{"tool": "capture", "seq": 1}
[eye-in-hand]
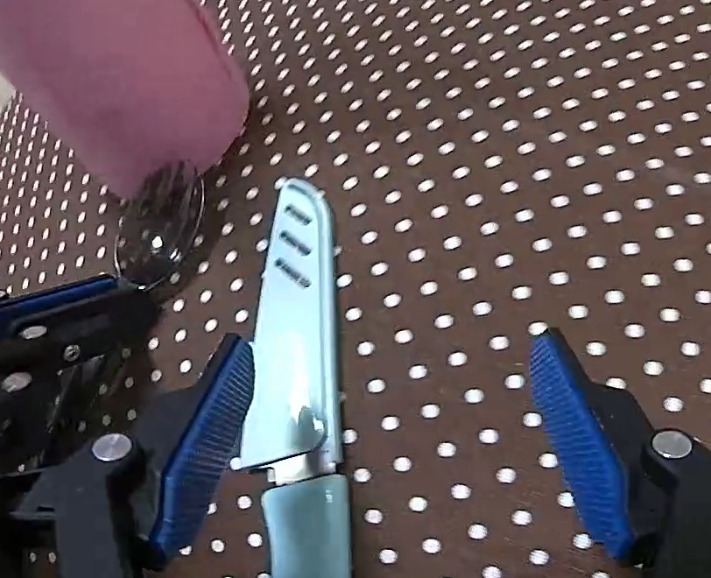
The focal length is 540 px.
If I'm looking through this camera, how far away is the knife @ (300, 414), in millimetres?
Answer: ~144mm.
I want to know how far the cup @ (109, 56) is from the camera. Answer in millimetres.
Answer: ~140mm.
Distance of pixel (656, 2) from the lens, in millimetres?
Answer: ~179mm.
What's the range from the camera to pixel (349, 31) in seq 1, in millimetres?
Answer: ~215mm.
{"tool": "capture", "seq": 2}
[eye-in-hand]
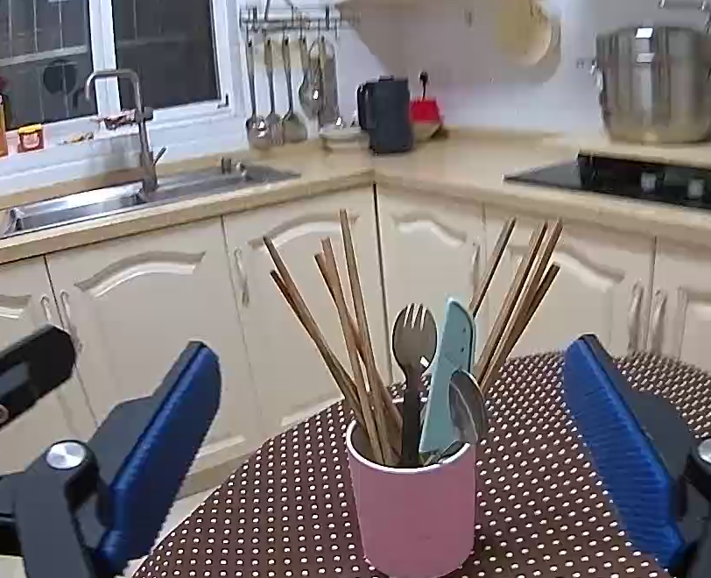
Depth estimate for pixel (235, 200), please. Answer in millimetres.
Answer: ~1207mm.
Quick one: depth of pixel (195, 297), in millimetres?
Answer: ~1211mm.
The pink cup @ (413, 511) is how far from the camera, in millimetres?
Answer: ~303mm.
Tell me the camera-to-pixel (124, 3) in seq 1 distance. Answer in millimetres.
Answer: ~133mm.
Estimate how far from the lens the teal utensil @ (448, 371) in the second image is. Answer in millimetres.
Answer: ~295mm.
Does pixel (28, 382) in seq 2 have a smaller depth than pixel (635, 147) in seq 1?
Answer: Yes.
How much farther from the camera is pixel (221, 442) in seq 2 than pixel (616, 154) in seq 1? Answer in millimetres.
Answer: 1201mm.
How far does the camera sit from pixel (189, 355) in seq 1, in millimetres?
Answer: ~166mm.
